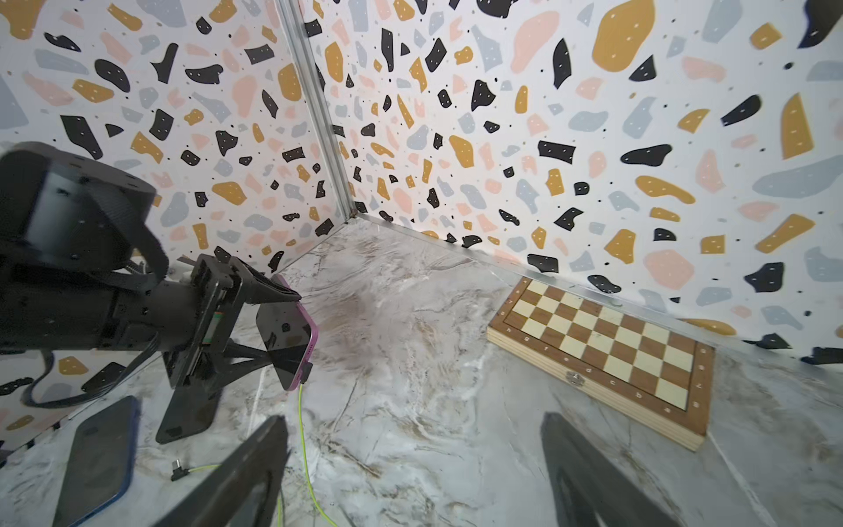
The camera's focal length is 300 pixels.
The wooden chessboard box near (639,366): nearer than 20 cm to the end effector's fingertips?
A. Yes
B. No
B. No

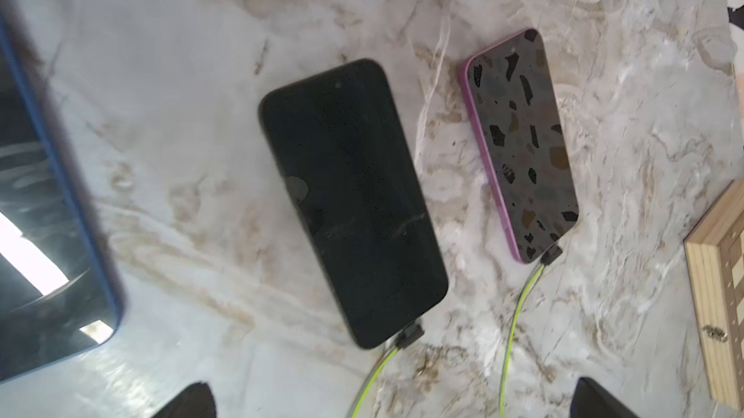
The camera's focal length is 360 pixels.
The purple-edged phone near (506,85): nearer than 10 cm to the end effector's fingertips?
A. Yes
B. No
B. No

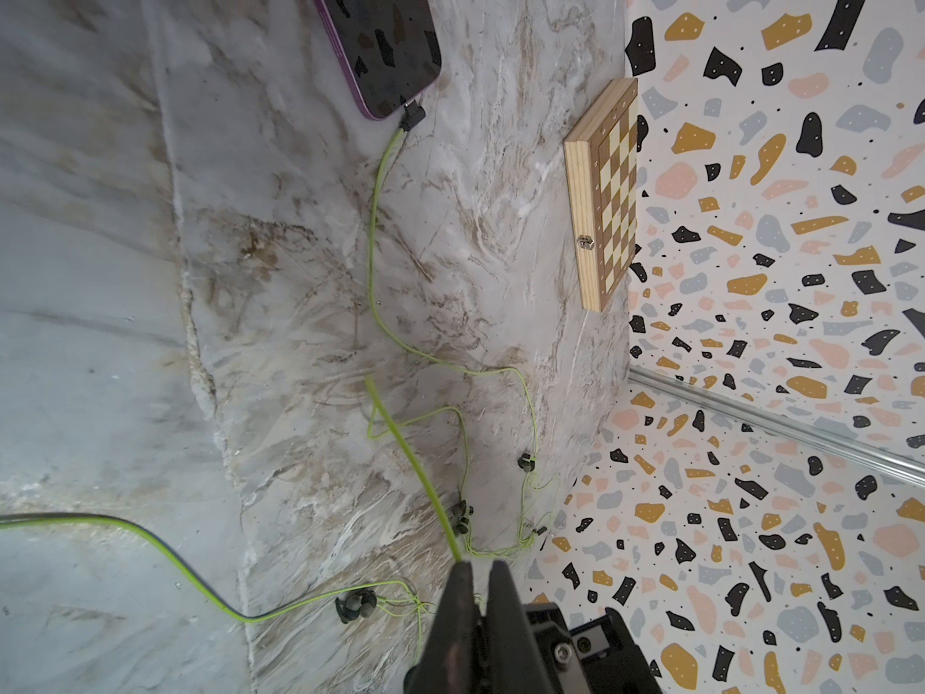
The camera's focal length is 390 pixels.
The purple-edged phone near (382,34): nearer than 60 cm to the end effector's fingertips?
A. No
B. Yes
B. Yes

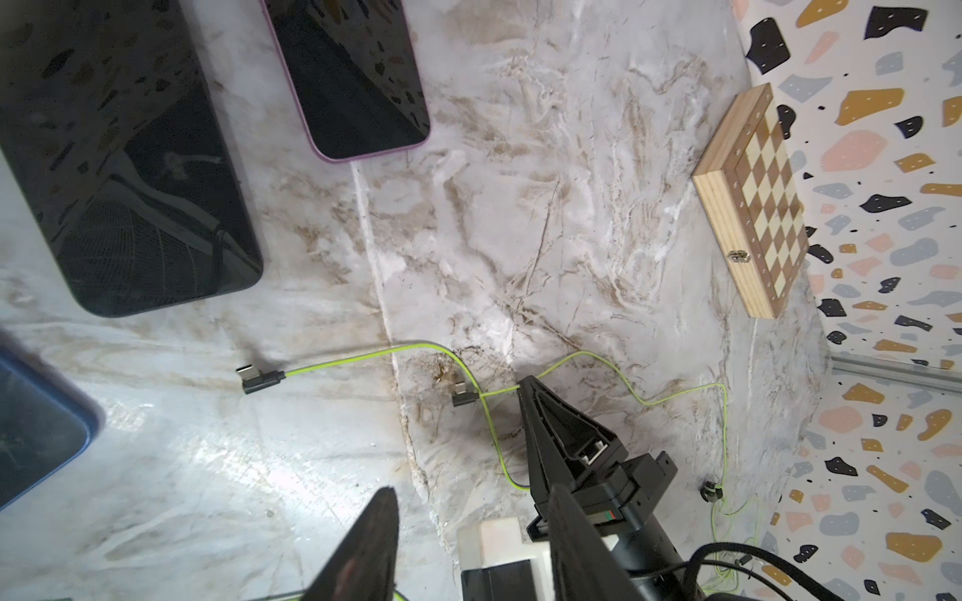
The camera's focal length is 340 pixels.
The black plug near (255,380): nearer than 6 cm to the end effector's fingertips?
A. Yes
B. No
B. No

